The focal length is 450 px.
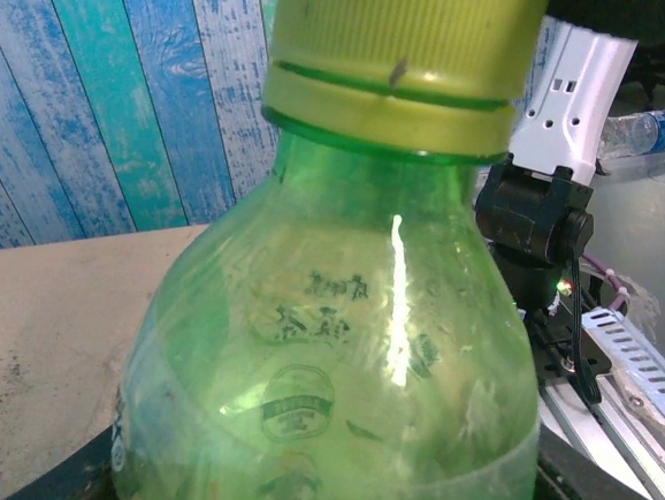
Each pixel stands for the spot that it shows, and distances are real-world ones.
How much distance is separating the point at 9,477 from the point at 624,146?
0.874 metres

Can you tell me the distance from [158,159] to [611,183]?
2.175 feet

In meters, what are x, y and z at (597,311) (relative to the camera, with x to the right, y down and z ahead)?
(0.259, 0.060, 0.443)

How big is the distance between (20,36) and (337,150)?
2.147 feet

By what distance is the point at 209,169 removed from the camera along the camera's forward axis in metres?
0.658

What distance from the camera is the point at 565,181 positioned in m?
0.340

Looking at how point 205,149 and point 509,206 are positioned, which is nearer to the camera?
point 509,206

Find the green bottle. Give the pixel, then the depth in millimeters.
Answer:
[330,350], 60 millimeters

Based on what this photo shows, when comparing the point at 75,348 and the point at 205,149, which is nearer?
the point at 75,348

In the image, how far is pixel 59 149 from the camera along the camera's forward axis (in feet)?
2.012

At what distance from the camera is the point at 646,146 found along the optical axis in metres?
0.714

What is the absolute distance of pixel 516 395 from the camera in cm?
6.5

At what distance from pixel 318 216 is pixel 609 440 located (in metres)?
0.368

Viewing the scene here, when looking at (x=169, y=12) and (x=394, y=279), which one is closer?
(x=394, y=279)

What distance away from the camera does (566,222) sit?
1.161 feet

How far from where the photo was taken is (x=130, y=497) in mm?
62

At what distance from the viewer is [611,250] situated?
53.2cm

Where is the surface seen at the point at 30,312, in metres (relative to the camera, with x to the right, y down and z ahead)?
(-0.342, 0.071, 0.496)
